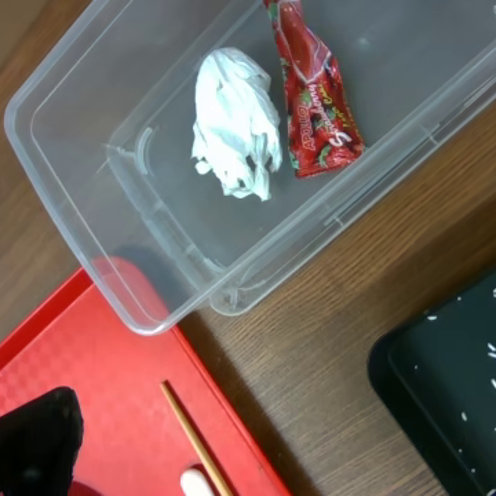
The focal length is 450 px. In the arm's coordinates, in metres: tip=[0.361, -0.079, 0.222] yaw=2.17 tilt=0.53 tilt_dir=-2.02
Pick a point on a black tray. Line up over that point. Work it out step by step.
Black tray: pixel (431, 367)
Spot straight below the gripper: (386, 304)
Error right in the picture ≈ 0.032 m
Error up in the picture ≈ -0.042 m
Picture right, in the arm's axes = (cos(yaw), sin(yaw)) = (cos(2.17), sin(2.17)) = (-0.564, 0.826)
Picture up, in the arm's axes = (-sin(yaw), cos(yaw)) = (-0.826, -0.564)
Move = error right · picture right + error up · picture up = 0.032 · (-0.564, 0.826) + (-0.042) · (-0.826, -0.564) = (0.017, 0.050) m
Target = tip + move = (0.361, -0.079) + (0.017, 0.050) = (0.378, -0.029) m
Distance to move = √(0.017² + 0.050²) = 0.053 m
Lined up before moving (within 0.02 m)? 0.053 ≥ 0.02, so no
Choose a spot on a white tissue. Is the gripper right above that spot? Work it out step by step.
White tissue: pixel (236, 121)
Spot straight below the gripper: (386, 304)
Error right in the picture ≈ -0.101 m
Error up in the picture ≈ 0.128 m
Picture right, in the arm's axes = (cos(yaw), sin(yaw)) = (cos(2.17), sin(2.17)) = (-0.564, 0.826)
Picture up, in the arm's axes = (-sin(yaw), cos(yaw)) = (-0.826, -0.564)
Move = error right · picture right + error up · picture up = -0.101 · (-0.564, 0.826) + 0.128 · (-0.826, -0.564) = (-0.049, -0.156) m
Target = tip + move = (0.361, -0.079) + (-0.049, -0.156) = (0.312, -0.235) m
Distance to move = √((-0.049)² + (-0.156)²) = 0.164 m
Lined up (within 0.02 m)? 0.164 ≥ 0.02, so no
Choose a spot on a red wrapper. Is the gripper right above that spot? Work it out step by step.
Red wrapper: pixel (324, 137)
Spot straight below the gripper: (386, 304)
Error right in the picture ≈ -0.039 m
Error up in the picture ≈ 0.115 m
Picture right, in the arm's axes = (cos(yaw), sin(yaw)) = (cos(2.17), sin(2.17)) = (-0.564, 0.826)
Picture up, in the arm's axes = (-sin(yaw), cos(yaw)) = (-0.826, -0.564)
Move = error right · picture right + error up · picture up = -0.039 · (-0.564, 0.826) + 0.115 · (-0.826, -0.564) = (-0.073, -0.097) m
Target = tip + move = (0.361, -0.079) + (-0.073, -0.097) = (0.288, -0.176) m
Distance to move = √((-0.073)² + (-0.097)²) = 0.121 m
Lined up (within 0.02 m)? 0.121 ≥ 0.02, so no
